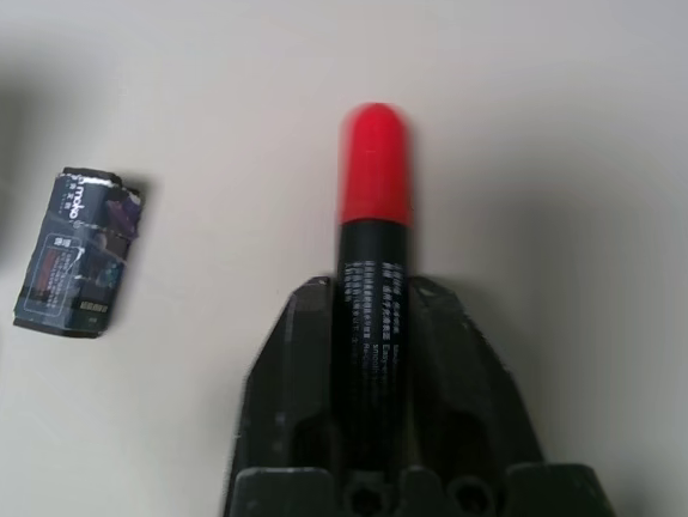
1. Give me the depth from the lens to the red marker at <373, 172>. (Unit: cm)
12.1 centimetres
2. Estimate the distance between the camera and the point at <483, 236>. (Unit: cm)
12.3 centimetres
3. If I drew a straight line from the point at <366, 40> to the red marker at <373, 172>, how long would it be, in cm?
4.3 centimetres
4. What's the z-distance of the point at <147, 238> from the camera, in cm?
12.9 centimetres
